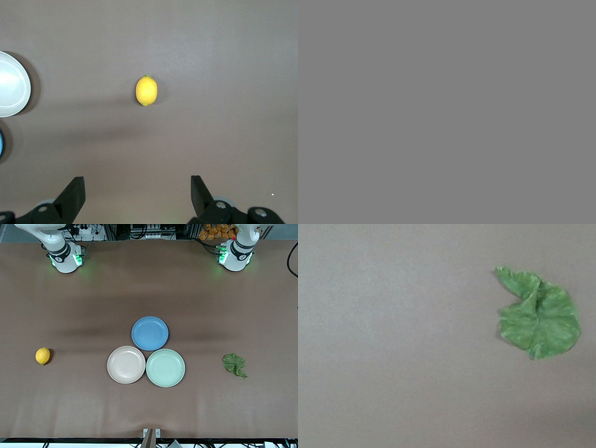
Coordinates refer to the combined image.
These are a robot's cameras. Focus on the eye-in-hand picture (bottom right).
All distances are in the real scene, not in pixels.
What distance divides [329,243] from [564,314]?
0.350 meters

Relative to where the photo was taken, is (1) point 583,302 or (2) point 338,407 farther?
(2) point 338,407

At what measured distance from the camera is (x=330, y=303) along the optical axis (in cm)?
62.7

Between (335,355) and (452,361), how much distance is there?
6.85 inches

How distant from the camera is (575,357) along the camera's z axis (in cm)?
59.2

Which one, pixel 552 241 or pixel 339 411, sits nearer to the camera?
pixel 552 241

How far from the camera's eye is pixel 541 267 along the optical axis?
594 millimetres

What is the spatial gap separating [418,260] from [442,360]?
0.484ft

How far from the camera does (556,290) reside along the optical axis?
23.12 inches

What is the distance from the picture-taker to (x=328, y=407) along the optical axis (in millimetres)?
632

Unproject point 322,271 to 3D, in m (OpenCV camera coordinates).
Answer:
(-0.179, -0.091, 0.626)

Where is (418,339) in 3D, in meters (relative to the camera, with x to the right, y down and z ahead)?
(-0.041, 0.006, 0.615)

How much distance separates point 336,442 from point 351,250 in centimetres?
28.3

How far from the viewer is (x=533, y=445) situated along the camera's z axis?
1.975 ft

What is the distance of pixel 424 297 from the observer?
0.612 m

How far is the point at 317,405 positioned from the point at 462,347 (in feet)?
0.766

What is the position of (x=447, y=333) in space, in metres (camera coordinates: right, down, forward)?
(0.002, -0.002, 0.610)

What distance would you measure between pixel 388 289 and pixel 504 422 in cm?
25.7

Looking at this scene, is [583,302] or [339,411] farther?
[339,411]

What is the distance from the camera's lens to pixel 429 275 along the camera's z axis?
24.03 inches

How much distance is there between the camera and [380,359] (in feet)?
2.040
